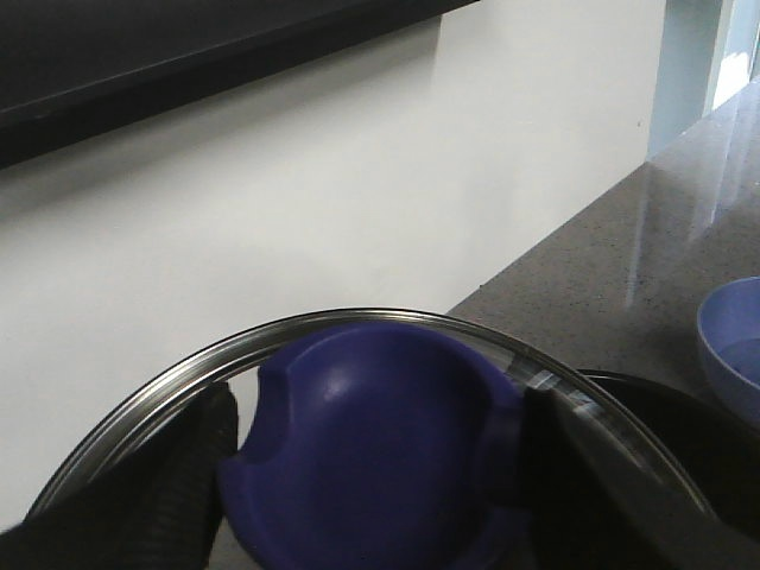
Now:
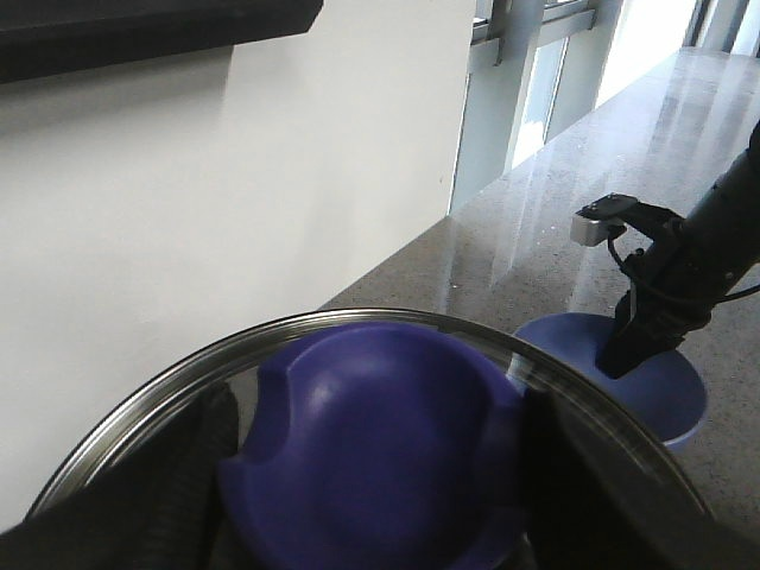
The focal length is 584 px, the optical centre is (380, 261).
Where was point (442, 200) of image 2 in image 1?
[641, 143]
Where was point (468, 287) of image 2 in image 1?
[676, 233]
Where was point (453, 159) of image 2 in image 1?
[652, 101]
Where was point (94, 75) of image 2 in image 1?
[341, 58]
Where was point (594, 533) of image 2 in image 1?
on the gripper
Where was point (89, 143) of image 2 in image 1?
[338, 116]
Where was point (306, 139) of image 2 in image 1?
[507, 95]
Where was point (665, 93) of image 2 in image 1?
out of view
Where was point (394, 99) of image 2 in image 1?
[591, 44]
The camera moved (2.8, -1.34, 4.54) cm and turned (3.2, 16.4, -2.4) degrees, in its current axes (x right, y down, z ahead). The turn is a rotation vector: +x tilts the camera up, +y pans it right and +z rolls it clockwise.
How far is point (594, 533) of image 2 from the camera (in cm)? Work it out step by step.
Same point in image 1: it moves with the camera, so can't triangulate
Depth by eye ≈ 8.1 cm
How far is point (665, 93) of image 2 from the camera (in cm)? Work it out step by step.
Same point in image 1: out of view, so can't triangulate
Depth by eye ≈ 144.7 cm
